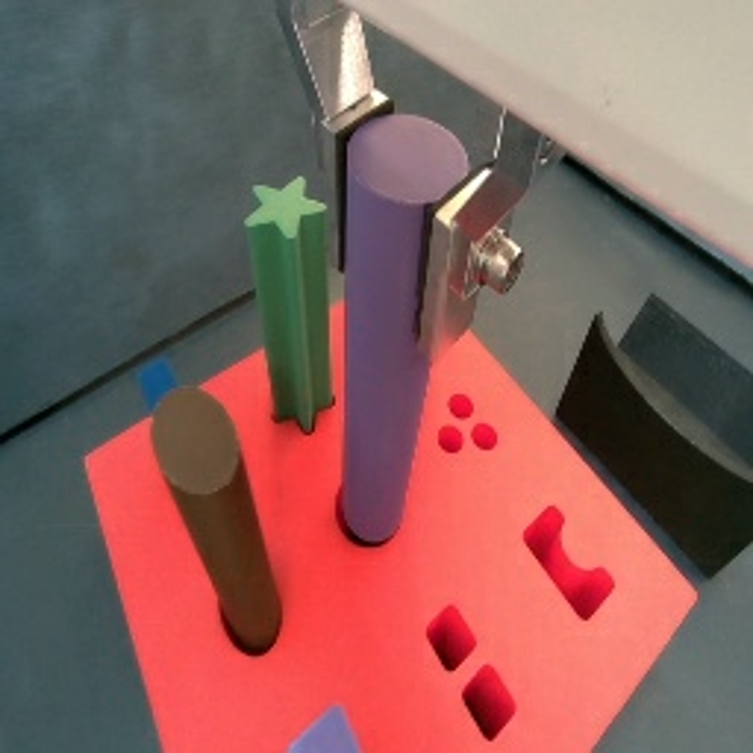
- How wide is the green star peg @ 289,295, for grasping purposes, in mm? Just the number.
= 32
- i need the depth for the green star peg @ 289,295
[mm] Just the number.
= 210
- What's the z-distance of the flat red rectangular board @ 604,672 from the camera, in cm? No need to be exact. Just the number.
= 20
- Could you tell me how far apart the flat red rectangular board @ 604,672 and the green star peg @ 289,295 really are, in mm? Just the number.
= 190
